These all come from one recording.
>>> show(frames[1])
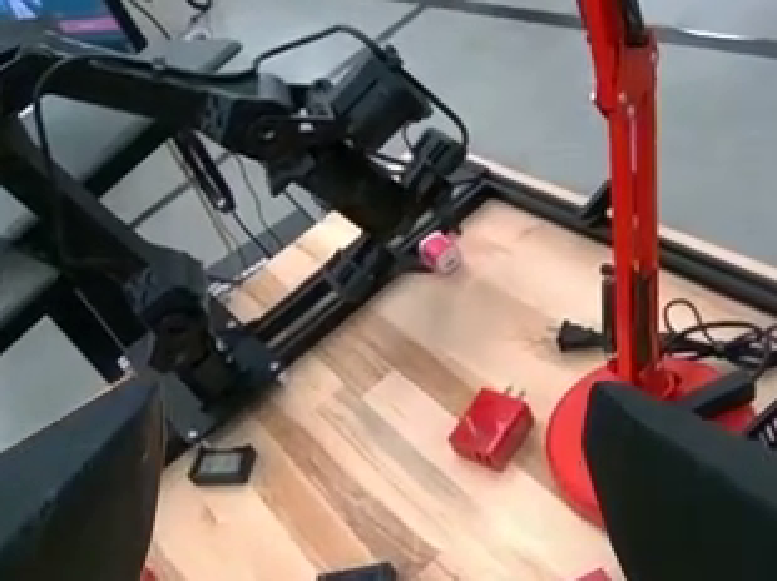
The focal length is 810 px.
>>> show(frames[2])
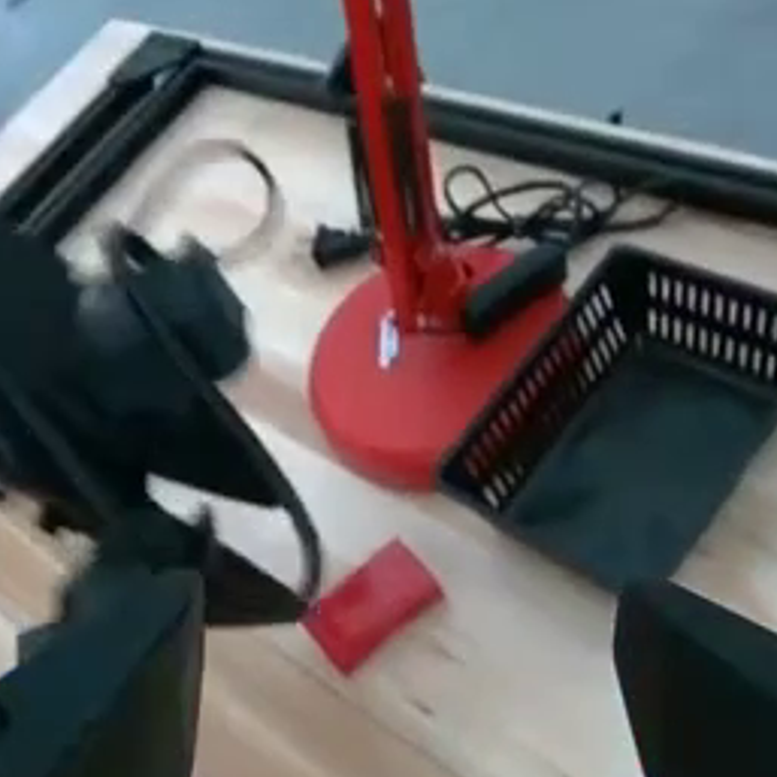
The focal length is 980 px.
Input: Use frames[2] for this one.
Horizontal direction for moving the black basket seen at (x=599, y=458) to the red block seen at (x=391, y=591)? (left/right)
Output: left
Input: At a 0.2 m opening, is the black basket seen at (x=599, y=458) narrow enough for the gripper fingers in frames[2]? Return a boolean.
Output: True
